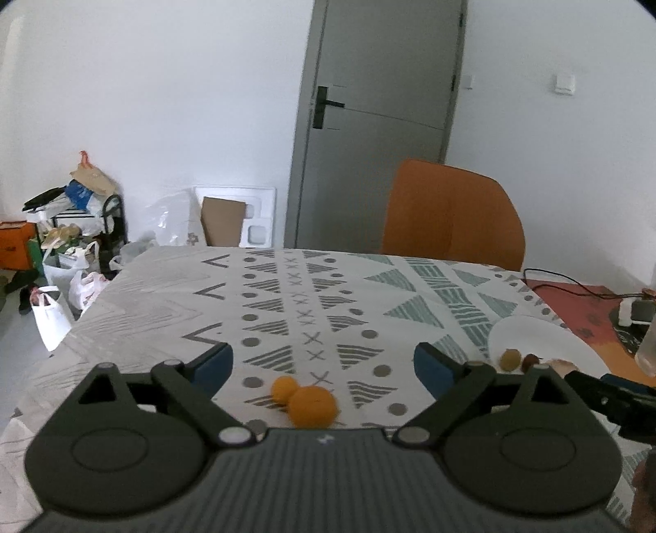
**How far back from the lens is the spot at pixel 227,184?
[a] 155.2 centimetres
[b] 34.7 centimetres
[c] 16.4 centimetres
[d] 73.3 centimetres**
[a]

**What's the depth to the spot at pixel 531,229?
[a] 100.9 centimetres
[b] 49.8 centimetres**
[a]

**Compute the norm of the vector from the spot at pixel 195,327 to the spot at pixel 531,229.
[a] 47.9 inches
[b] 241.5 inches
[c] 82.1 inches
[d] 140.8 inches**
[a]

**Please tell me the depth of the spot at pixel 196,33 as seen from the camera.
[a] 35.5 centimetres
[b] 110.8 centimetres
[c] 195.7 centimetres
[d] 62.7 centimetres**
[b]

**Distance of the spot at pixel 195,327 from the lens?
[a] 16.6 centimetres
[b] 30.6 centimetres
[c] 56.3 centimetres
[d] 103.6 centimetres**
[b]

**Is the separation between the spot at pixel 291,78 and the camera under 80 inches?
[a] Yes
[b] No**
[a]

